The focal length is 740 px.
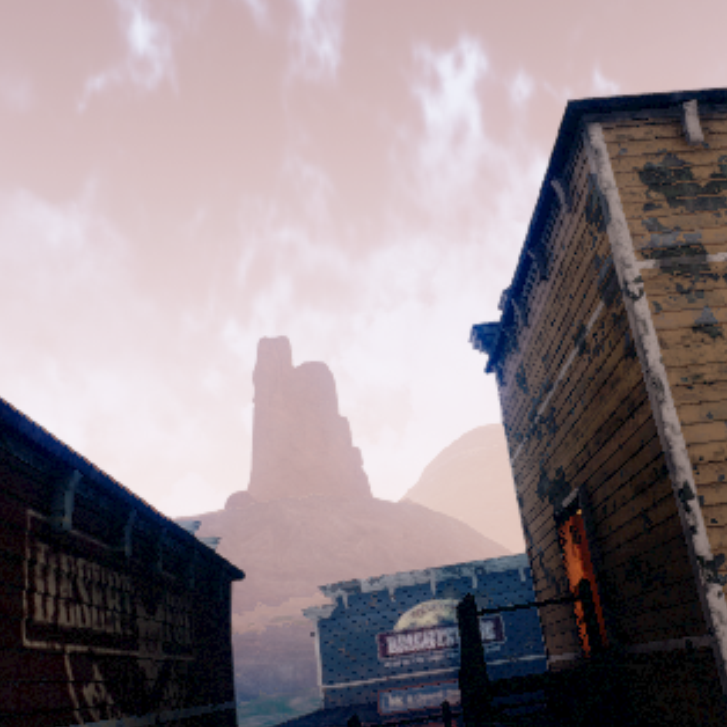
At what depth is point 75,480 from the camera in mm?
6351

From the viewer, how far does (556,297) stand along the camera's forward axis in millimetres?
10908

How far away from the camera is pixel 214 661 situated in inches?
433

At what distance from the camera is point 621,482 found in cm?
878

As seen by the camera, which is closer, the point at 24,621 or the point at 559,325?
the point at 24,621

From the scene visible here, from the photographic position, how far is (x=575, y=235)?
9.74 meters

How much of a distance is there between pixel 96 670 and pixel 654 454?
5856 millimetres

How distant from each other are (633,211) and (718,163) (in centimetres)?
131

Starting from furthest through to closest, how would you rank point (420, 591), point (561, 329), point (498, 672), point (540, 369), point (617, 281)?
point (420, 591) → point (498, 672) → point (540, 369) → point (561, 329) → point (617, 281)

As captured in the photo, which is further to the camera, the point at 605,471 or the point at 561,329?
the point at 561,329

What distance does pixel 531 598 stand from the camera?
92.8 ft

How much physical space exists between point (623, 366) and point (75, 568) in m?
6.07

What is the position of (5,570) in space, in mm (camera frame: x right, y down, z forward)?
(-2467, 1464, 5328)

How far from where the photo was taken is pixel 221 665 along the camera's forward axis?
11.5 metres

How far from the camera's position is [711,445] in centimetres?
727

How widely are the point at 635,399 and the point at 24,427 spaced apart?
239 inches

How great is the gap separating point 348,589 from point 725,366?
24.4m

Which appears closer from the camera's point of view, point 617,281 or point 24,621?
point 24,621

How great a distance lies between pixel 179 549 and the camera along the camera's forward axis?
32.2 ft

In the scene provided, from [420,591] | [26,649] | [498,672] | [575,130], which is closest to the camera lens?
[26,649]

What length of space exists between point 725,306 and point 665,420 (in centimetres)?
158

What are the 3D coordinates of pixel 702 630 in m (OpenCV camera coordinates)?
(3.35, 2.64, 6.87)

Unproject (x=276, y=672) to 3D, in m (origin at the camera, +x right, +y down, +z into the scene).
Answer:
(-7.54, 27.93, 65.89)
